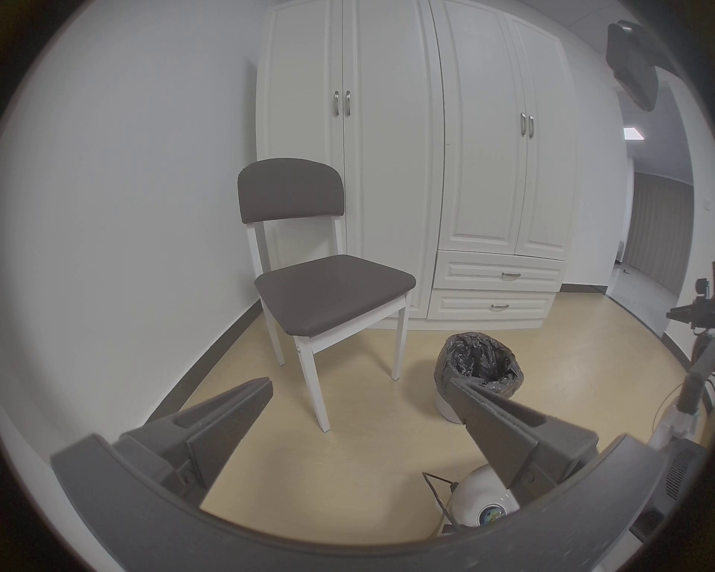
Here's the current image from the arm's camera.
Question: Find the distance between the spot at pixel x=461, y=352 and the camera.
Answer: 574 mm

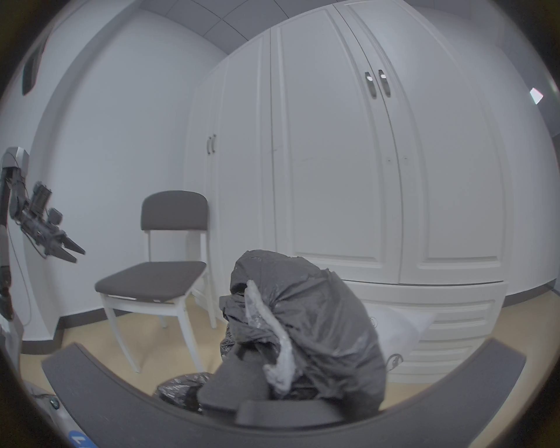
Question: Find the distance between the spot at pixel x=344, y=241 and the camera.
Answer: 418 mm

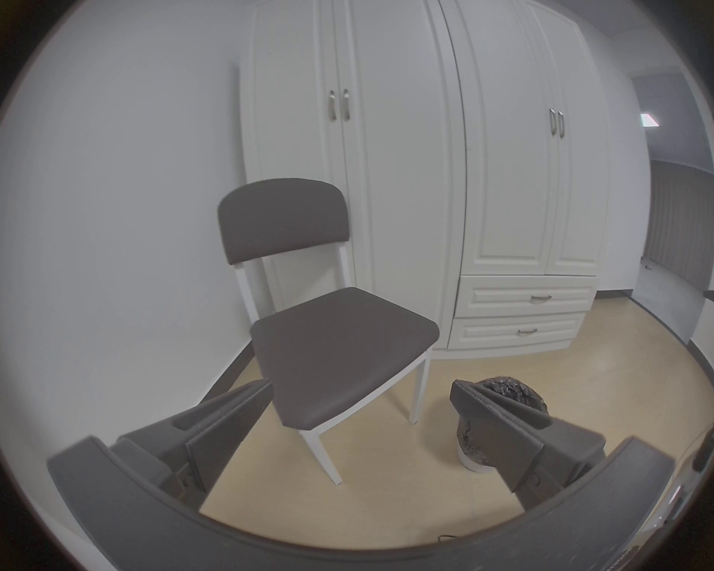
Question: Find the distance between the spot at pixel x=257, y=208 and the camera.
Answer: 460 mm

